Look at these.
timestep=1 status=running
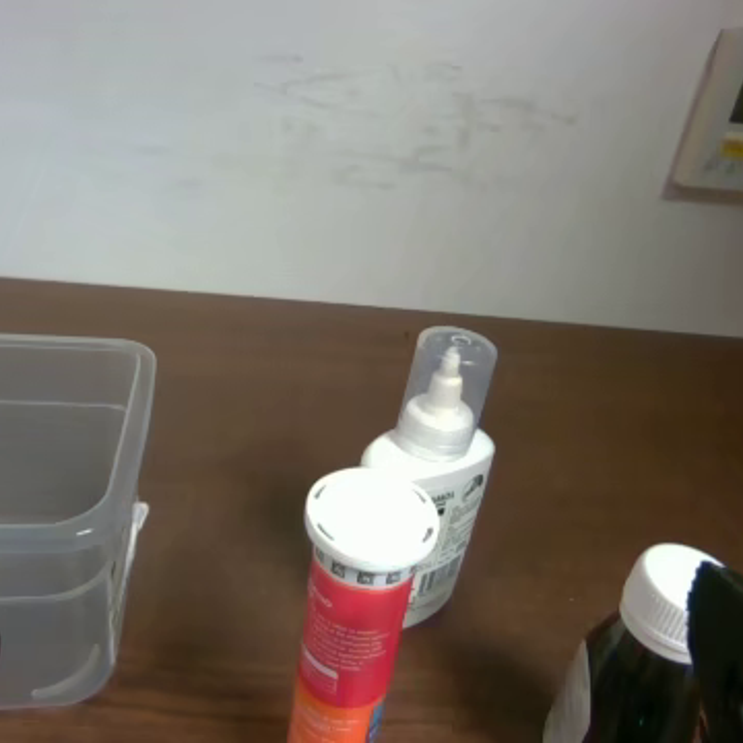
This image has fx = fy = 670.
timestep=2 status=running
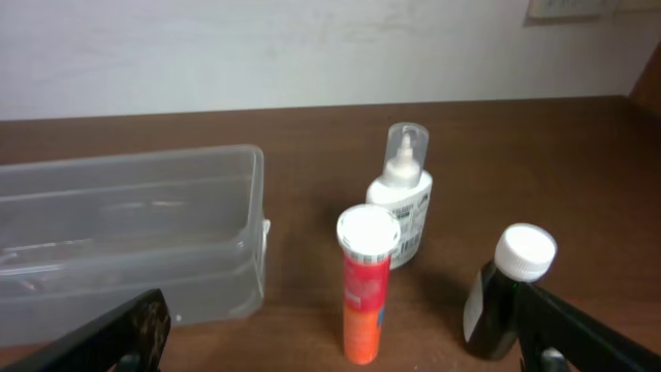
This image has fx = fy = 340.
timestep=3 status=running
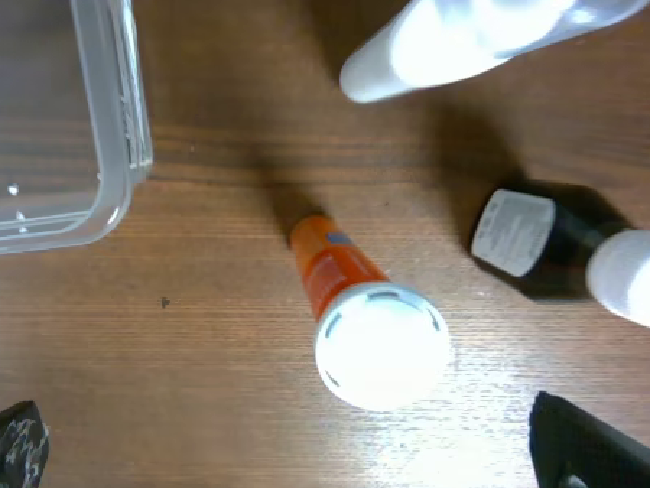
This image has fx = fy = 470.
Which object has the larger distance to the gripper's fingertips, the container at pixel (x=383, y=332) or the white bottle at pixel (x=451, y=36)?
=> the white bottle
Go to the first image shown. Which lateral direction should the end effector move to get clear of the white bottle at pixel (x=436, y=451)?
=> left
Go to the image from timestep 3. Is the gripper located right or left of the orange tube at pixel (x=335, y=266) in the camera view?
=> left
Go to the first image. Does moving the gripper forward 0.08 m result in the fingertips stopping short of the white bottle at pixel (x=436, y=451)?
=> yes
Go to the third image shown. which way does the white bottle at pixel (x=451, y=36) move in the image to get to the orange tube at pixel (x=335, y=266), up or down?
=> down
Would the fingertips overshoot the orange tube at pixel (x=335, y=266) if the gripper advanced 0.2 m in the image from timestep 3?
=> yes
